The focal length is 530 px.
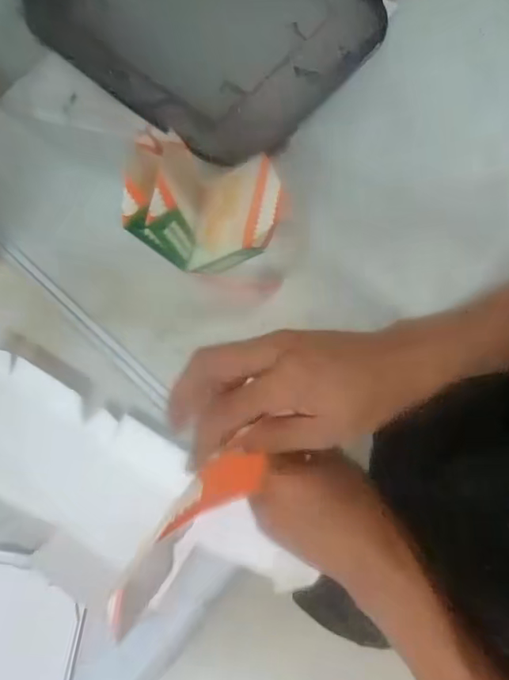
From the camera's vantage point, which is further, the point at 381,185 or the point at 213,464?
the point at 381,185

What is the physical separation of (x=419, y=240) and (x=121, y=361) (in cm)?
37.9

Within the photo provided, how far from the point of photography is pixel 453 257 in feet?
2.039

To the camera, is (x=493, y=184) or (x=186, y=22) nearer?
(x=493, y=184)

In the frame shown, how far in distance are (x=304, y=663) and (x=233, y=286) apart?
1.075 m

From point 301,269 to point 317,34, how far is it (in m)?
0.321

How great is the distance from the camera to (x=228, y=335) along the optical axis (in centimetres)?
62.1

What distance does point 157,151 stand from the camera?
1.679ft

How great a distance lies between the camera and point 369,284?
617 mm

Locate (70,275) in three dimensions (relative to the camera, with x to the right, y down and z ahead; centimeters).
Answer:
(-21.9, -7.7, 63.8)

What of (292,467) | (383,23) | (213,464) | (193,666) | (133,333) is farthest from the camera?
(193,666)

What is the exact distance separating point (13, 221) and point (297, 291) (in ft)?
1.152

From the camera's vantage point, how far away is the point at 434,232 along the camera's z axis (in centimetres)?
63.5

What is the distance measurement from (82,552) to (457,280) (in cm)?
51.1

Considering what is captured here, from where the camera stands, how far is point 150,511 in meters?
0.582

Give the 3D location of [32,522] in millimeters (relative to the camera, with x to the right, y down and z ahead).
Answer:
(-235, 194, 574)

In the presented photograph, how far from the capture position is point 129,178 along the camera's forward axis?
0.493 metres

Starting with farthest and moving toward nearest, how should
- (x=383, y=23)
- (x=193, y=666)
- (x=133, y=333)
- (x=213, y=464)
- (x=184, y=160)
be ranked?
(x=193, y=666)
(x=383, y=23)
(x=133, y=333)
(x=184, y=160)
(x=213, y=464)

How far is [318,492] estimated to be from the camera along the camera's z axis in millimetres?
333

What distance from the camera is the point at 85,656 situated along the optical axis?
1.771ft

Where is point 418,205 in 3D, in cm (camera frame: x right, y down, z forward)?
(20.2, -16.5, 65.1)

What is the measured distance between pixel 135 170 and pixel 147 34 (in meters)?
0.467

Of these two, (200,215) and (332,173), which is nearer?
(200,215)
